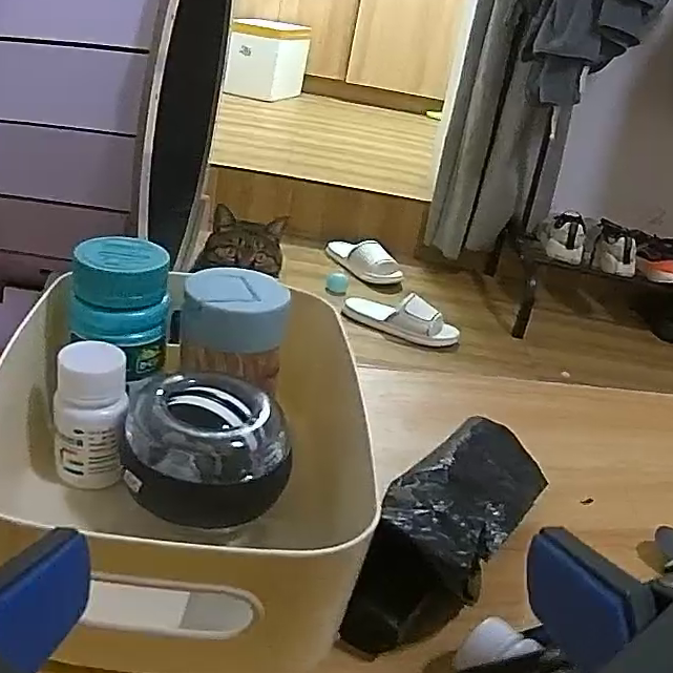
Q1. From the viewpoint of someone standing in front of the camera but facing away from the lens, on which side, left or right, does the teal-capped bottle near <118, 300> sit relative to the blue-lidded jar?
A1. left

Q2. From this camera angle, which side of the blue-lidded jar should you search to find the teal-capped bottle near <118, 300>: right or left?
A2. left

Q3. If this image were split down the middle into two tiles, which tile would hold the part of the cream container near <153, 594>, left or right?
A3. left

